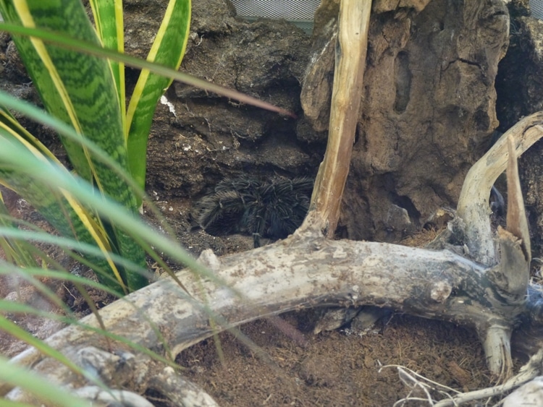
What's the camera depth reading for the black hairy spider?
0.688 metres
